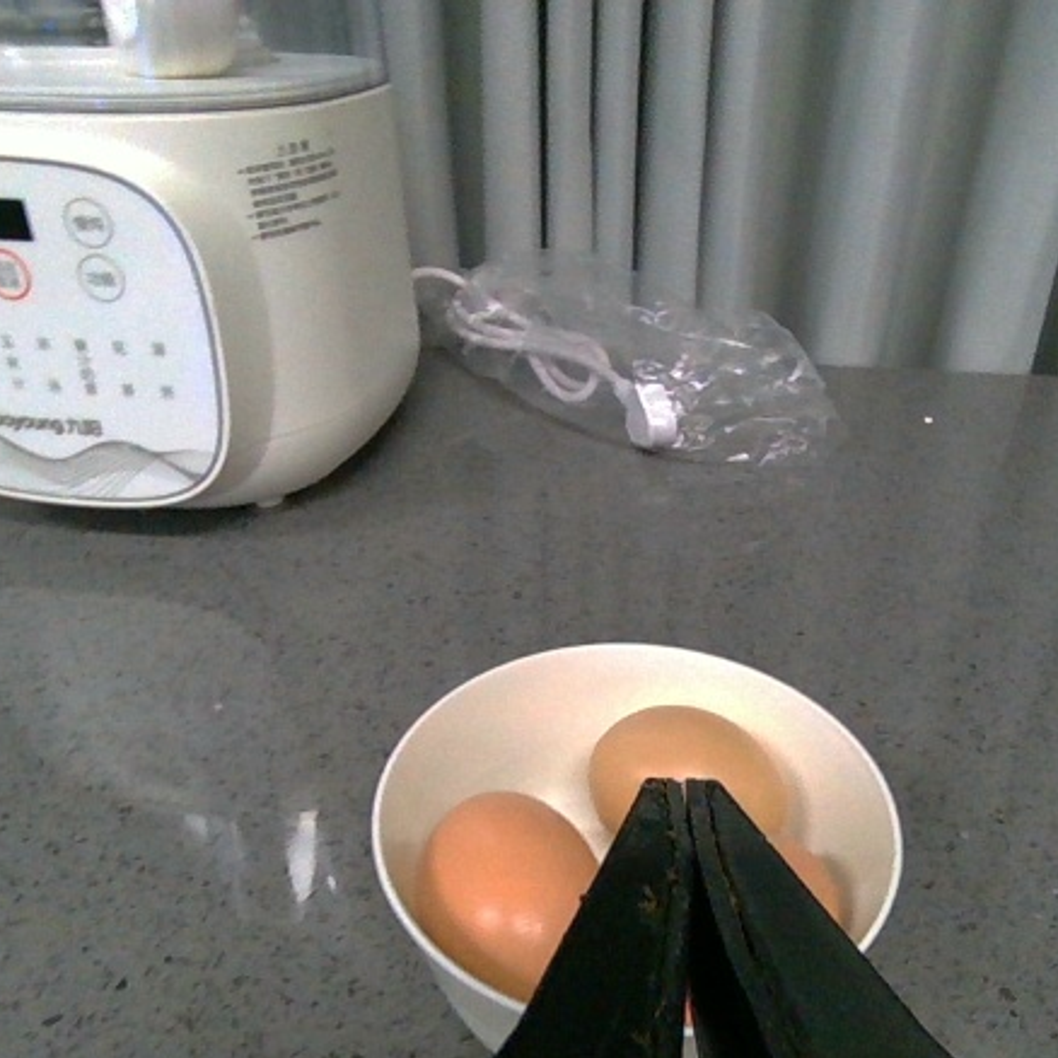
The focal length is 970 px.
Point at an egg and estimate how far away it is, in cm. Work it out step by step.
Position in the image: (672, 742)
Opposite edges: (590, 769), (776, 769)
Size in pixels = 776 - 590 = 186 px
Actual size ≈ 4.7 cm
Distance from the camera = focal length × actual size / size in pixels = 970 × 4.7 / 186 = 24.5 cm
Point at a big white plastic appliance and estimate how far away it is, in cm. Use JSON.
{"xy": [114, 230], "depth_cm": 32.4}
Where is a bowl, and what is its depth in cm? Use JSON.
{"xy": [518, 730], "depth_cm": 25.7}
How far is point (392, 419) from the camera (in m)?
0.524
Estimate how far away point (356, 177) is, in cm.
39.1
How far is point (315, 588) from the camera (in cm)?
37.7
